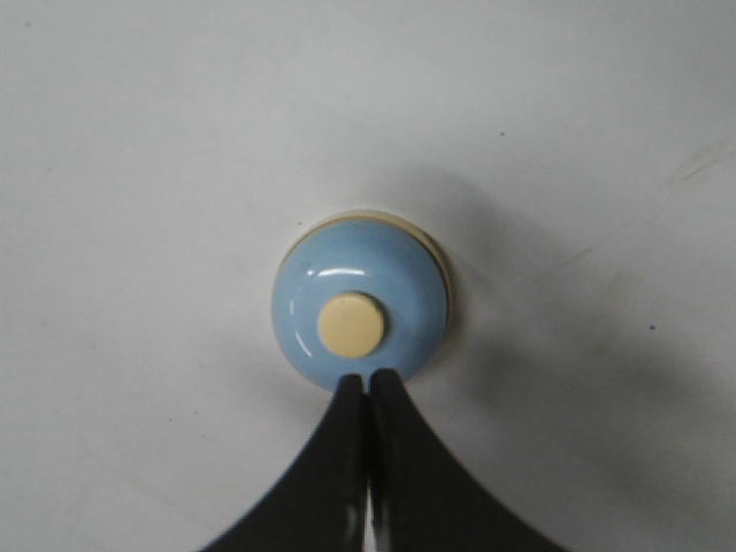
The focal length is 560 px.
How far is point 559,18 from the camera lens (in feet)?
0.640

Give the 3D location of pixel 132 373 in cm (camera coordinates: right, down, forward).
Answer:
(-8.9, 4.3, 22.0)

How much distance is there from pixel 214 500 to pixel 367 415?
0.156 metres

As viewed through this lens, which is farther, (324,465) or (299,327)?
(299,327)

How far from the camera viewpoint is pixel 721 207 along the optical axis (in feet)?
0.652

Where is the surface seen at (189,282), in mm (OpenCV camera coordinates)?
(-66, 7, 214)

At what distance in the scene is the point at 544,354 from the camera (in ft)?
0.687

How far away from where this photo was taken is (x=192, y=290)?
8.45 inches

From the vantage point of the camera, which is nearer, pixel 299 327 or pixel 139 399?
pixel 299 327

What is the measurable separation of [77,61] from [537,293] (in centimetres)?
18.8

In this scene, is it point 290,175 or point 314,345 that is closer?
point 314,345

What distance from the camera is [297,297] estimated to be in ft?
0.575

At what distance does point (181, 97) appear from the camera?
20.7 centimetres

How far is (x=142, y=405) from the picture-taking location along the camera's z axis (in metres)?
0.221

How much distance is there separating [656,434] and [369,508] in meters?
0.158

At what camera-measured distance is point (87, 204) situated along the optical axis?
0.213 m

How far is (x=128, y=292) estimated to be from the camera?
21.6 centimetres

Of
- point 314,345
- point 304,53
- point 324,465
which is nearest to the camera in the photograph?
point 324,465

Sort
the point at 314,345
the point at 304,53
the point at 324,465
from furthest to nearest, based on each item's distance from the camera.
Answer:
1. the point at 304,53
2. the point at 314,345
3. the point at 324,465

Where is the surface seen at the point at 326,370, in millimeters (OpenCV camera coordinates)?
(-12, 34, 179)

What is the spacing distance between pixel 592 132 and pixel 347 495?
0.550 feet

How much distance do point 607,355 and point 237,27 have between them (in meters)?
0.179

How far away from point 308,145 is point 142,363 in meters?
0.105
